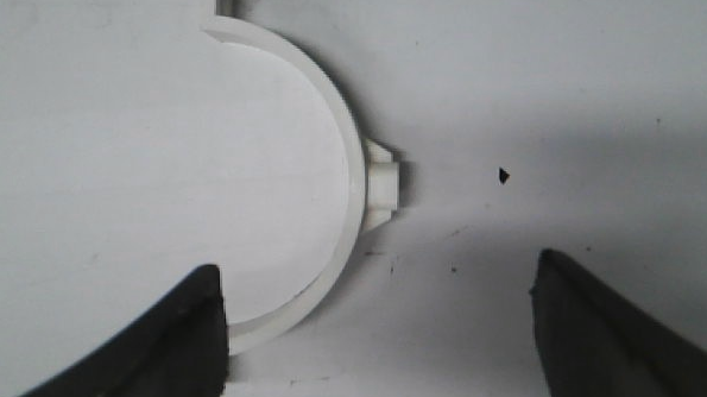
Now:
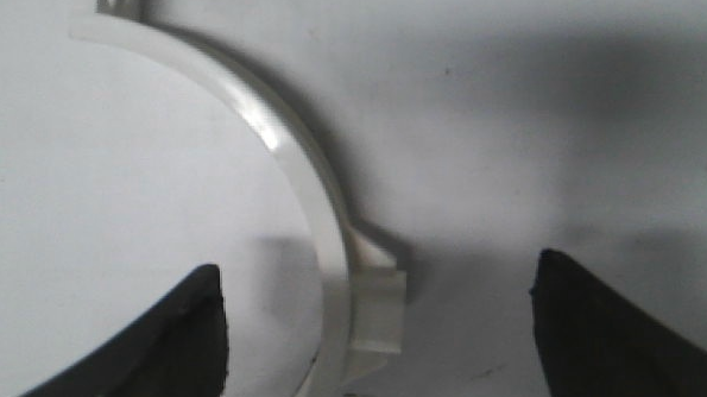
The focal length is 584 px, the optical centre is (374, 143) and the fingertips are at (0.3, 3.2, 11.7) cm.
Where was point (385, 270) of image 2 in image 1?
[385, 159]
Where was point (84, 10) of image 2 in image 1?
[208, 13]
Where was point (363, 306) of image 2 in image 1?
[373, 177]
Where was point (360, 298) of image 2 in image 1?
[371, 175]
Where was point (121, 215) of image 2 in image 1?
[220, 145]
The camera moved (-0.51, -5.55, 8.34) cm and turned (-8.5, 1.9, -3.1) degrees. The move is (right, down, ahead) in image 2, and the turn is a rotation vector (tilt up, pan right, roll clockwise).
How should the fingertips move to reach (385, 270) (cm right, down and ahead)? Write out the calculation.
In image 1: (385, 159)
Lens distortion: small
With the camera's turn undone = (385, 159) rotated by (8.5, -1.9, 3.1) degrees = (367, 72)
Disparity in y = 72 - 270 = -198 px
Pixels from centre = 72 - 143 = -71 px
Depth = (focal length * move down - pixels from centre * move ahead) / disparity = (584 * (-5.55) - (-71) * 8.34) / (-198) = (-3241.2 - (-592.14)) / (-198) = -2649.06 / (-198) = 13.4 cm
Right of the camera = (x - centre x) * depth / focal length = (385 - 374) * 13.4 / 584 = 0.3 cm
Down from the camera = (y - centre y) * depth / focal length = (270 - 143) * 13.4 / 584 = 2.9 cm
Offset = (right, down, depth) - fingertips = (0.3, 2.9, 13.4) - (0.3, 3.2, 11.7) = (0.0, -0.3, 1.7) cm
If I closed now, would that point be between the fingertips? no
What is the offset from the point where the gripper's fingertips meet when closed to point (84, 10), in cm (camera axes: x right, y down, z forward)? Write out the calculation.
In image 1: (208, 13)
Lens distortion: small
With the camera's turn undone = (208, 13) rotated by (8.5, -1.9, 3.1) degrees = (189, -94)
Disparity in x = 189 - 84 = 105 px
Pixels from centre = 189 - 374 = -185 px
Depth = (focal length * move right - pixels from centre * move ahead) / disparity = (584 * (-0.51) - (-185) * 8.34) / 105 = (-297.84 - (-1542.9)) / 105 = 1245.06 / 105 = 11.9 cm
Right of the camera = (x - centre x) * depth / focal length = (84 - 374) * 11.9 / 584 = -5.9 cm
Down from the camera = (y - centre y) * depth / focal length = (10 - 143) * 11.9 / 584 = -2.7 cm
Offset = (right, down, depth) - fingertips = (-5.9, -2.7, 11.9) - (0.3, 3.2, 11.7) = (-6.2, -5.9, 0.2) cm
If I closed now, would that point be between the fingertips? no
